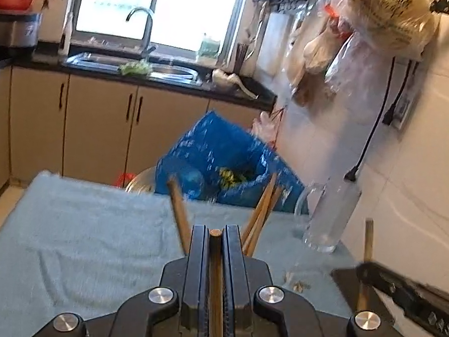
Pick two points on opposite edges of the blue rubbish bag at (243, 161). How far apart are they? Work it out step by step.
True size: about 38.5 cm
Edges: (169, 150), (290, 168)
Apparent size = sqrt((290 - 169)^2 + (168 - 150)^2) = 122 px
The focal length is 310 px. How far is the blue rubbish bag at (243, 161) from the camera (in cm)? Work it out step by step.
Depth = focal length * true size / apparent size = 310 * 38.5 / 122 = 97.8 cm
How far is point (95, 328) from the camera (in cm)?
6.7
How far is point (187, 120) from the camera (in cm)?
158.6
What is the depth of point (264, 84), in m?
1.81
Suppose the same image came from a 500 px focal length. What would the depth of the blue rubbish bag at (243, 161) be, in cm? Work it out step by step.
Depth = focal length * true size / apparent size = 500 * 38.5 / 122 = 157.8 cm
